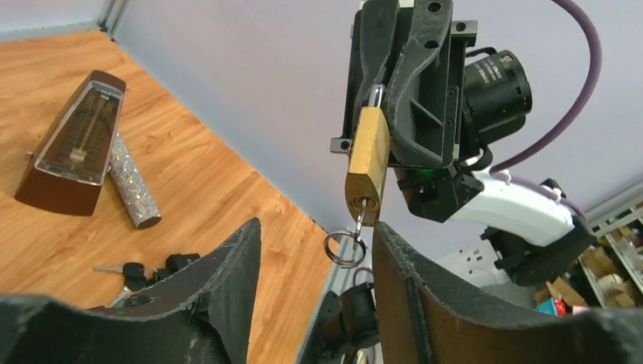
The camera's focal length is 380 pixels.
closest between the spot at pixel (278, 130) and the spot at pixel (47, 238) = The spot at pixel (47, 238).
nearer of the spot at pixel (335, 266) and the spot at pixel (530, 59) = The spot at pixel (530, 59).
range to the spot at pixel (616, 163) = 71.9 centimeters.
depth reading for the spot at pixel (285, 305) = 67.1 centimeters.
